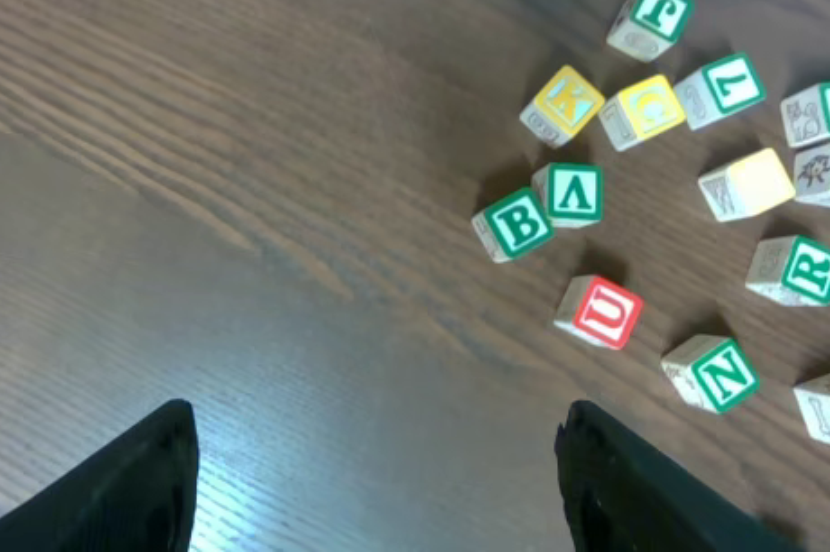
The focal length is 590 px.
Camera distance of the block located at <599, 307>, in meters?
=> 0.308 m
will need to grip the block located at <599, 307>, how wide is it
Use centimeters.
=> 3.8 cm
